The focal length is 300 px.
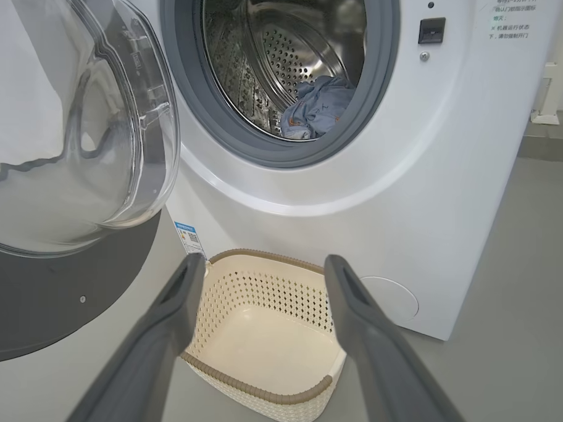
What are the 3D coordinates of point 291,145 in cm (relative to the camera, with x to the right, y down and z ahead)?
(1.5, -10.4, 49.1)

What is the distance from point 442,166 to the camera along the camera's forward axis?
0.333 meters

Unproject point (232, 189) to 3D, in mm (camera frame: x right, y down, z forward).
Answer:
(-86, -38, 528)

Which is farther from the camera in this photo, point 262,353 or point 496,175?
point 262,353

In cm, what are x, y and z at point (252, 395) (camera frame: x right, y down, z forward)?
(-3.2, 20.5, 33.1)

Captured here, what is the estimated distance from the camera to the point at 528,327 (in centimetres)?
49.8

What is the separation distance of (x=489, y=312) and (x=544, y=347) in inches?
3.24

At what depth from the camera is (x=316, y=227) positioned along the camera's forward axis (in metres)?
0.469

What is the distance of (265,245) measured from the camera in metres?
0.555

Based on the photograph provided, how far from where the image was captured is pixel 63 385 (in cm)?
49.1

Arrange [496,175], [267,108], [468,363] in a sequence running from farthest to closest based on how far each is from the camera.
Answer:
[267,108]
[468,363]
[496,175]

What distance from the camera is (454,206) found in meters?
0.351

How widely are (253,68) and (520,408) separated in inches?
28.70

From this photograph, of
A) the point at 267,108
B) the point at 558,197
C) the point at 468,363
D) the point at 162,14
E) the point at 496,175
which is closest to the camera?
the point at 496,175

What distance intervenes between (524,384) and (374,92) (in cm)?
44.5

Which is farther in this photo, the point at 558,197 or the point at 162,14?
the point at 558,197

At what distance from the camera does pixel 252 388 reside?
0.332m

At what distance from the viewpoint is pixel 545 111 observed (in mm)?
879

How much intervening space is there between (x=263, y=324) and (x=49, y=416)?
38.4cm

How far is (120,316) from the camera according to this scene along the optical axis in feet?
2.000

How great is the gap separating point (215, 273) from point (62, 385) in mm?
335

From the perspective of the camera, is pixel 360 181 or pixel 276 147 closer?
pixel 360 181

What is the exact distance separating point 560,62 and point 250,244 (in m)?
0.916
